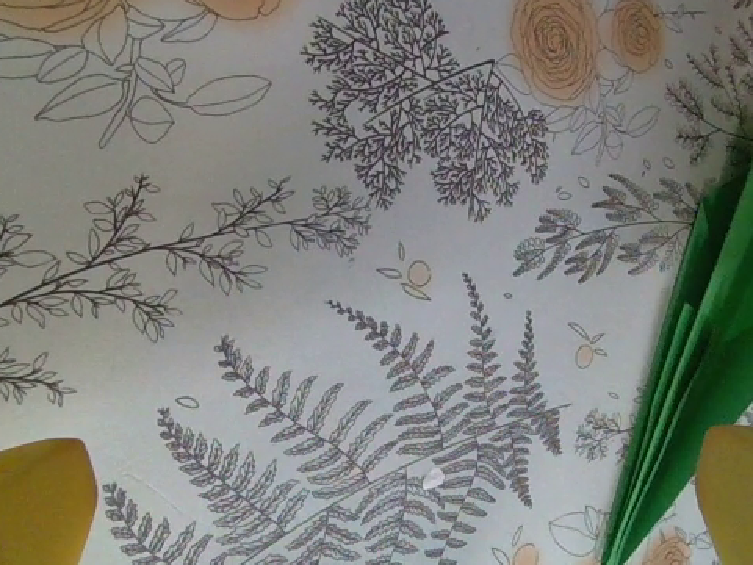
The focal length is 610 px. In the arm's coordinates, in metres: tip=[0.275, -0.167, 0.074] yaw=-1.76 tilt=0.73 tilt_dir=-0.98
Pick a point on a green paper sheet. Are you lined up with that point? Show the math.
Green paper sheet: at (724, 345)
Spot straight below the gripper: (257, 395)
Offset right in the image ≈ 0.189 m
Offset up in the image ≈ -0.004 m
Image right, in the arm's axes = (cos(yaw), sin(yaw)) = (cos(-1.76), sin(-1.76)) = (-0.188, -0.982)
Image up, in the arm's axes = (-sin(yaw), cos(yaw)) = (0.982, -0.188)
Move = offset right · image right + offset up · image up = 0.189 · (-0.188, -0.982) + (-0.004) · (0.982, -0.188) = (-0.039, -0.185) m
New position = tip + move = (0.275, -0.167) + (-0.039, -0.185) = (0.236, -0.352) m
Distance to move = √((-0.039)² + (-0.185)²) = 0.189 m
Lined up (within 0.02 m)? 0.189 ≥ 0.02, so no
